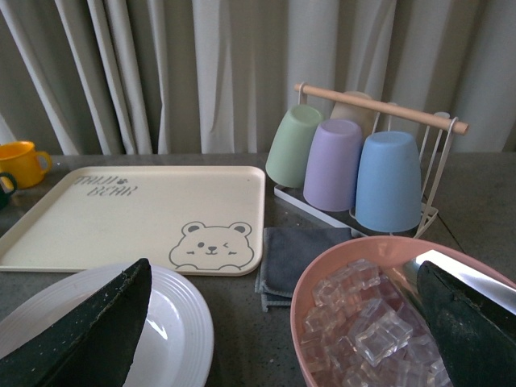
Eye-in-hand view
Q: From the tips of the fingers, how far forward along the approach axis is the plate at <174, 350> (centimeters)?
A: Approximately 11.6 cm
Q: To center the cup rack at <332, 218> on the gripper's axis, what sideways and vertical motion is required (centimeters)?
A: Right by 9.9 cm, down by 19.1 cm
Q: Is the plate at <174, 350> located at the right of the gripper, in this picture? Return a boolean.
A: False
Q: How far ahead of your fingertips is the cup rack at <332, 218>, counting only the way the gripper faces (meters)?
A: Approximately 0.314 m
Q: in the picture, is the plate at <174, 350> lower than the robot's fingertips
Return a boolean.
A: True
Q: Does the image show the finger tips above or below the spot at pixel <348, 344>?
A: Above
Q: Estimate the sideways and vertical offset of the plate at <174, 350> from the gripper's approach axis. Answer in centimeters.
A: Left by 8.9 cm, down by 21.1 cm
